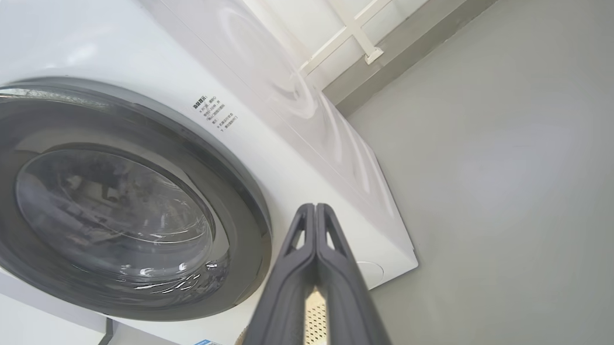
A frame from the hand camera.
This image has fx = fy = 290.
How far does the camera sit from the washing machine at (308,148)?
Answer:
39.9 centimetres.
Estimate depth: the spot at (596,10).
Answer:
59.8 centimetres.
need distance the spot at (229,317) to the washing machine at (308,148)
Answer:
42.2 centimetres.
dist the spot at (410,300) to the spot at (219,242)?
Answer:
35.1 centimetres.
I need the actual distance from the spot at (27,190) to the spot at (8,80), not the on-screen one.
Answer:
18.1 centimetres.
